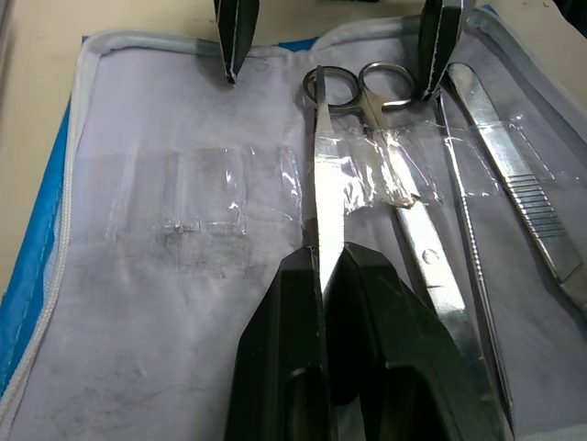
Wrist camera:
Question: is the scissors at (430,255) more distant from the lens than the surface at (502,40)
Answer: No.

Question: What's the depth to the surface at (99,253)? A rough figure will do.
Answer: 4 inches.

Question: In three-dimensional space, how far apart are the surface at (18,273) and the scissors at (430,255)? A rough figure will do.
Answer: 5 inches.

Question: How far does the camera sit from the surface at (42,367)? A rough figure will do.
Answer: 3 inches.

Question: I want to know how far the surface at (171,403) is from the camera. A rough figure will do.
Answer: 3 inches.

